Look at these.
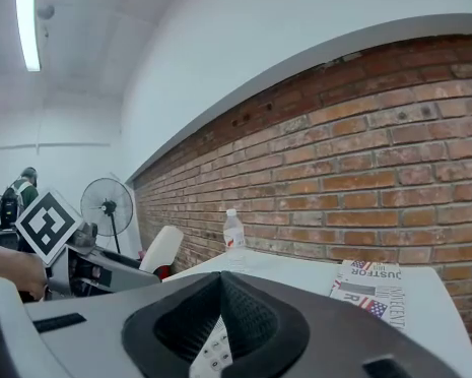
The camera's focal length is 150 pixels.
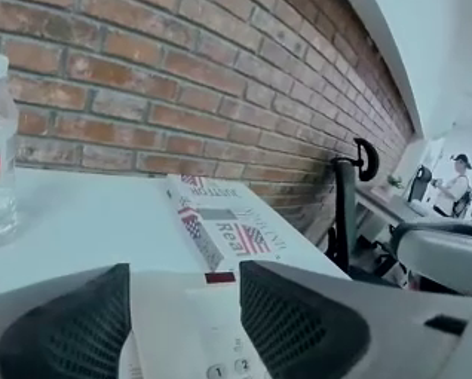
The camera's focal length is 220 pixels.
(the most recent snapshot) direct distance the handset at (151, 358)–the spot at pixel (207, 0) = 0.577 m
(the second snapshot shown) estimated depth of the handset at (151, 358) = 0.173 m
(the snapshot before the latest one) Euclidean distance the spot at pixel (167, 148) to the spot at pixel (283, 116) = 0.871 m
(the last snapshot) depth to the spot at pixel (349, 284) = 0.065 m
